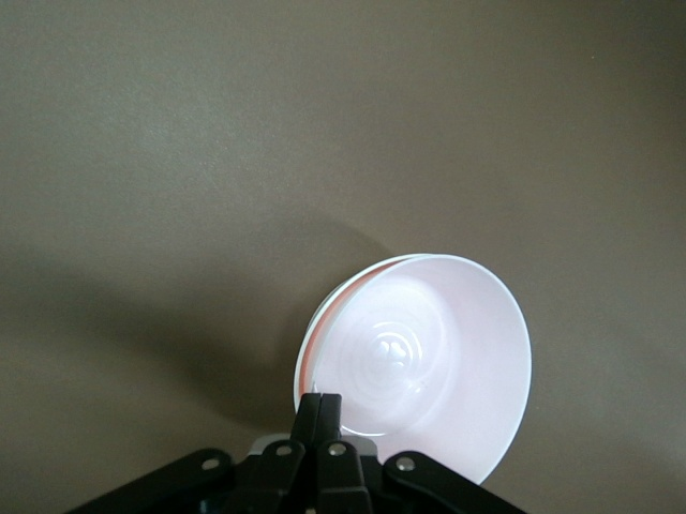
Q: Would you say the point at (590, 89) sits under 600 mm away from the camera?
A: Yes
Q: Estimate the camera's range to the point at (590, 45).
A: 10.1 in
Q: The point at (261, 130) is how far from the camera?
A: 8.2 in
